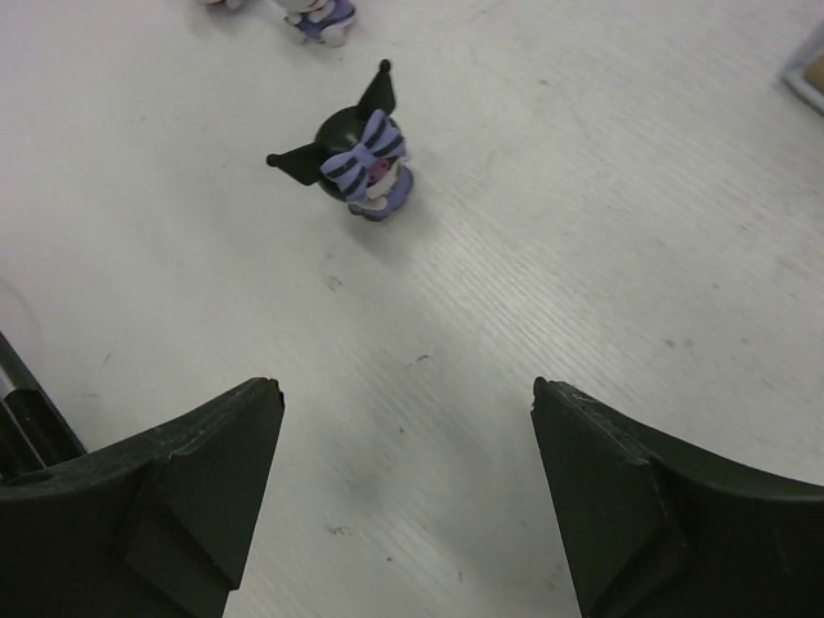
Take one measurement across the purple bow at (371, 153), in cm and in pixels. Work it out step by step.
Actual size ≈ 2.9 cm
Opposite edges: (339, 187), (396, 128)
Size in pixels = √((396 − 339)² + (187 − 128)²) = 82 px
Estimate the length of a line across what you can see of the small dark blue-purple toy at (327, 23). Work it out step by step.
Actual size ≈ 3.0 cm
Opposite edges: (289, 23), (352, 23)
Size in pixels = 352 − 289 = 63 px
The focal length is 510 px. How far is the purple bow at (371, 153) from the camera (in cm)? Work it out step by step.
Depth = focal length × actual size ÷ size in pixels = 510 × 2.9 ÷ 82 = 18.0 cm
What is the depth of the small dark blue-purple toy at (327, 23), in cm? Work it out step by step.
Depth = focal length × actual size ÷ size in pixels = 510 × 3.0 ÷ 63 = 24.3 cm
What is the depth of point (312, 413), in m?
0.21
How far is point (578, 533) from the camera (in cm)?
11.5
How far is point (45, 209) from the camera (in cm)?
26.4
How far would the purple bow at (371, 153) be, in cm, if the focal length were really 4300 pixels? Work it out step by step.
Depth = focal length × actual size ÷ size in pixels = 4300 × 2.9 ÷ 82 = 152.1 cm
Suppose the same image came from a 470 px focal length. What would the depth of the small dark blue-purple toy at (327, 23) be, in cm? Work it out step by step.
Depth = focal length × actual size ÷ size in pixels = 470 × 3.0 ÷ 63 = 22.4 cm
